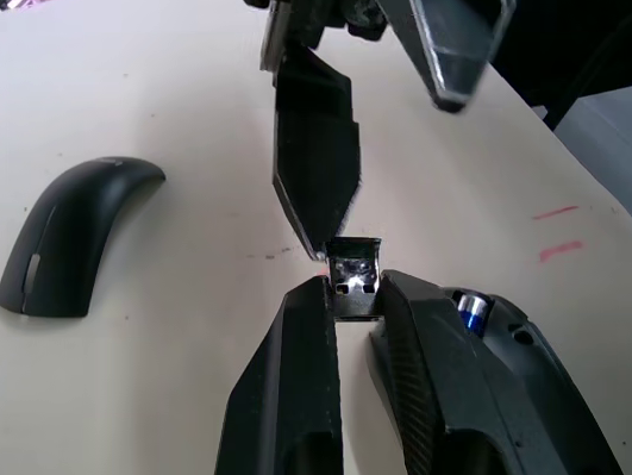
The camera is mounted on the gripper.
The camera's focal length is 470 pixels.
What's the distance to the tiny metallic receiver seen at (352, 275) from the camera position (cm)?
10.4 cm

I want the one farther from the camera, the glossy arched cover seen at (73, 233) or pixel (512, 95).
Pixel (512, 95)

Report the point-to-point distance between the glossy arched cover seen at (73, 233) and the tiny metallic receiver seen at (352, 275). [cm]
17.7 cm

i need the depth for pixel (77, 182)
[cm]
24.4 cm

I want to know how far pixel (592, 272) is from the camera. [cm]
19.2 cm

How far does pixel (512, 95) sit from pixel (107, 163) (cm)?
23.6 cm

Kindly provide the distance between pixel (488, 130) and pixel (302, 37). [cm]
14.7 cm

